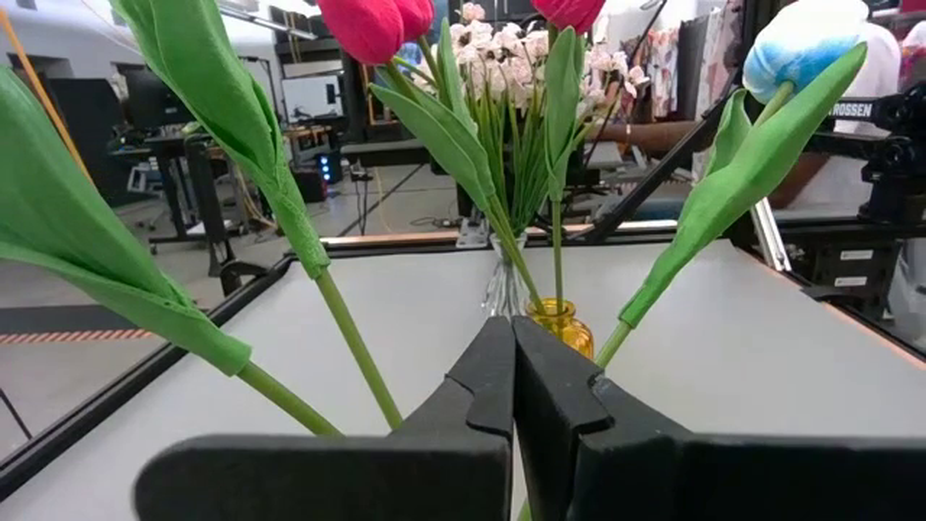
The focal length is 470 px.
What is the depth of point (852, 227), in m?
0.727
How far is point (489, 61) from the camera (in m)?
0.393
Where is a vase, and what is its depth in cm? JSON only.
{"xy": [567, 327], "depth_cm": 34.0}
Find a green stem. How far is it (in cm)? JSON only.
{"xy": [255, 377], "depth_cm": 11.7}
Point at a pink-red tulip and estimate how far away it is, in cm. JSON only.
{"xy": [368, 44], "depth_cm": 22.5}
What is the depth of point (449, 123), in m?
0.263
